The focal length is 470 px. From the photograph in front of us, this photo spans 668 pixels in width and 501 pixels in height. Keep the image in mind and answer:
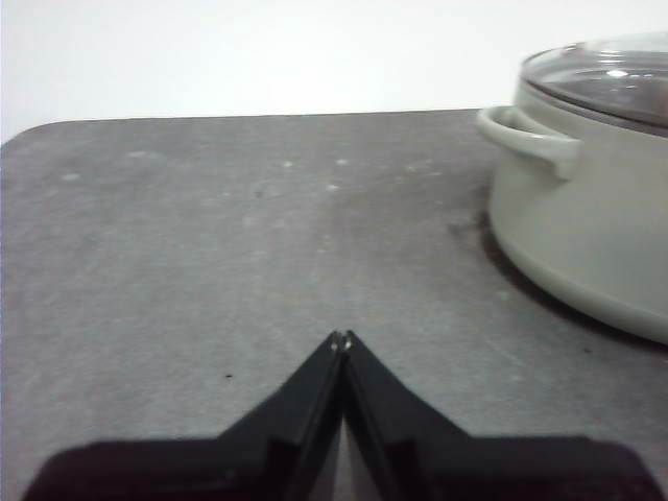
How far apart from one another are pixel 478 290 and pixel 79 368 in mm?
264

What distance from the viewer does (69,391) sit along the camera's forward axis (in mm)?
265

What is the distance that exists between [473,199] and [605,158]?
21.6 centimetres

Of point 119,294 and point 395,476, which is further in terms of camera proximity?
point 119,294

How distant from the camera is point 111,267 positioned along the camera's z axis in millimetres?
367

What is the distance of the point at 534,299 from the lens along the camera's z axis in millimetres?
335

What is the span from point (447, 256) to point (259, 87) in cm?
44.5

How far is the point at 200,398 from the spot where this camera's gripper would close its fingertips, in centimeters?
15.9

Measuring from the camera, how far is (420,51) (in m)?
0.69

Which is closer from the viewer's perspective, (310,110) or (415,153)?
(415,153)

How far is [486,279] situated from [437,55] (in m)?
0.46

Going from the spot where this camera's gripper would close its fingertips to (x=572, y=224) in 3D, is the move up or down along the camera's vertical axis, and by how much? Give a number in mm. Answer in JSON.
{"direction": "up", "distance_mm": 42}

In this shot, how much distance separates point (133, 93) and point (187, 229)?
366 mm

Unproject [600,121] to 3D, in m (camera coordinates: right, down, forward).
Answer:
(0.137, -0.069, 0.252)

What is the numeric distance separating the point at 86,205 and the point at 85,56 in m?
0.31

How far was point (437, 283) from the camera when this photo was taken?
1.151 ft

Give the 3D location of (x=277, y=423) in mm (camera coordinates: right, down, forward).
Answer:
(-11, 30, 83)

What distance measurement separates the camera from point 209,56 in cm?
66.3

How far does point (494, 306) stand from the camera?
1.078ft

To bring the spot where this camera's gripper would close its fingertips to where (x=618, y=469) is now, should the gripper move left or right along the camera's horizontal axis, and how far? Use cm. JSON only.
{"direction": "right", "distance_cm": 3.1}

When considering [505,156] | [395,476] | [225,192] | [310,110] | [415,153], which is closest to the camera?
[395,476]

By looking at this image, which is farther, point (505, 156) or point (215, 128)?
point (215, 128)

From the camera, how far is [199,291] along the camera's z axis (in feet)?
1.12

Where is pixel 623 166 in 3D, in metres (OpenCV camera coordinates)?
(0.147, -0.044, 0.248)

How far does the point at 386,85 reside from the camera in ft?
2.34

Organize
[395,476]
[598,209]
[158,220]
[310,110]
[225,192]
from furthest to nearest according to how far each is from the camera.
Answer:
[310,110], [225,192], [158,220], [598,209], [395,476]

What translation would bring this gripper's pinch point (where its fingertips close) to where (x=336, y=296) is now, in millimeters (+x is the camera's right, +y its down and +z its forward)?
(-4, 6, 204)
